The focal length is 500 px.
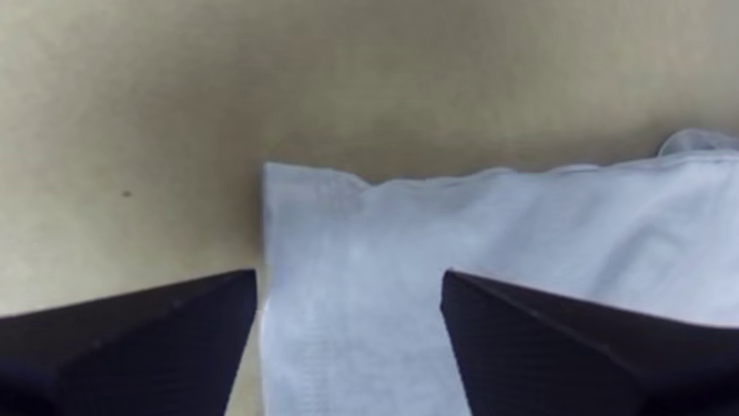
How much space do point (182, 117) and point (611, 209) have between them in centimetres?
15.7

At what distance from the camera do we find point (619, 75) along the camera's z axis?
0.682 feet

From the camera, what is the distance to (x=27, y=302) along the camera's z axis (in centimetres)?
10.2

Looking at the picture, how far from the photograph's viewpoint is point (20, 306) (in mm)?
102

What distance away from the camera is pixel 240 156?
129 millimetres

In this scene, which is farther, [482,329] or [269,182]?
[269,182]

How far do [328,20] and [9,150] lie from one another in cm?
9.8

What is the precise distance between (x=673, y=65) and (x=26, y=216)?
30.5 cm

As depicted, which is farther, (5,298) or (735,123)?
(735,123)

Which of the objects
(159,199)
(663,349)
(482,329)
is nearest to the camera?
(663,349)

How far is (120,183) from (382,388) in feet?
0.321

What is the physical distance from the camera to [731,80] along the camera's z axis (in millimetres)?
284

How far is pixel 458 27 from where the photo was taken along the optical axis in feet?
0.531

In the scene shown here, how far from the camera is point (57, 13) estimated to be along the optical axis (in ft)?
0.339

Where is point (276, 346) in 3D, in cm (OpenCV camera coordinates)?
(-2.5, 3.9, 13.2)

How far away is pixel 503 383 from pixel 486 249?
83mm

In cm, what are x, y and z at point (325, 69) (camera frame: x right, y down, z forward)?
(-1.3, -4.0, 14.0)

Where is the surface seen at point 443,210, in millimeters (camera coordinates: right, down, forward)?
(23, 1, 156)

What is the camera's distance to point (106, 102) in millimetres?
112

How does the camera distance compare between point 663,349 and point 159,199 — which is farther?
point 159,199

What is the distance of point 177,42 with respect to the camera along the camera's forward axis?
120mm

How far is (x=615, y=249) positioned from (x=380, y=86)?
116mm

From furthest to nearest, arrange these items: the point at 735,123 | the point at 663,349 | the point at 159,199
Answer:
the point at 735,123 → the point at 159,199 → the point at 663,349
